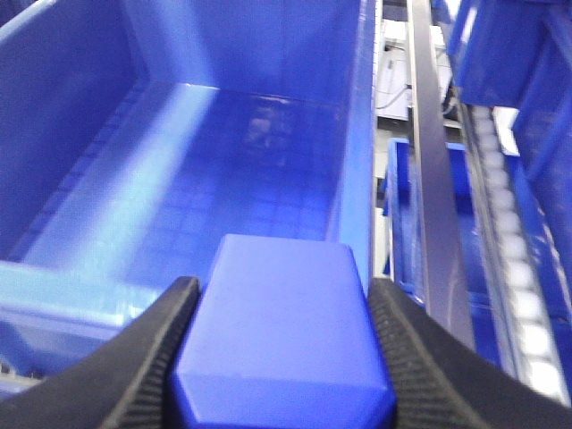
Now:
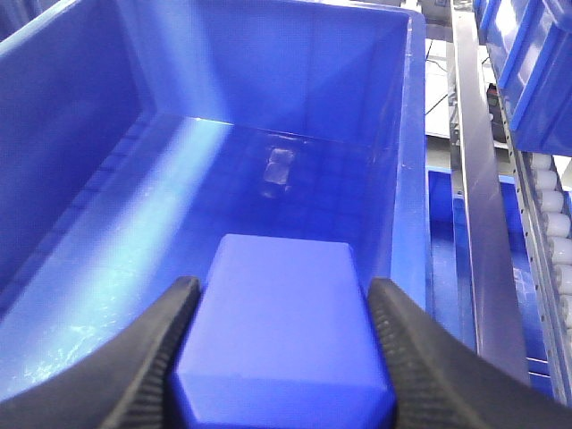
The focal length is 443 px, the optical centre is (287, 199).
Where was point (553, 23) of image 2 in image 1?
out of view
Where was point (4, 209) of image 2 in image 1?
[32, 151]
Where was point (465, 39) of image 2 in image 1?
[419, 15]
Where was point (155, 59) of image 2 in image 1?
[148, 32]
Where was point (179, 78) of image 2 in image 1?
[170, 48]
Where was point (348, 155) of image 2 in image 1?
[320, 112]
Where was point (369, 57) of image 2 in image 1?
[333, 23]
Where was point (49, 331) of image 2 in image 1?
[77, 248]
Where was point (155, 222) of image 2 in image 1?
[157, 167]
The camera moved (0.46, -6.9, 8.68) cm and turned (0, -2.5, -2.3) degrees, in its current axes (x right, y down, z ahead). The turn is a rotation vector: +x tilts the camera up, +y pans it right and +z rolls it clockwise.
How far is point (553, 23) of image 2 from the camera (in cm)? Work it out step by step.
Same point in image 1: out of view, so can't triangulate
Estimated depth ~ 47.0 cm
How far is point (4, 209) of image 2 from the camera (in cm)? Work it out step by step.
Same point in image 1: (32, 151)
Lens distortion: small
With the camera's turn undone = (32, 151) rotated by (0, 2.5, 2.3) degrees = (59, 143)
Shift in y = 143 - 209 = -66 px
Pixels from centre = 143 - 199 = -56 px
Depth = (focal length * move down - pixels from centre * move ahead) / shift = (443 * (-6.9) - (-56) * 8.68) / (-66) = (-3056.7 - (-486.08)) / (-66) = -2570.62 / (-66) = 38.9 cm
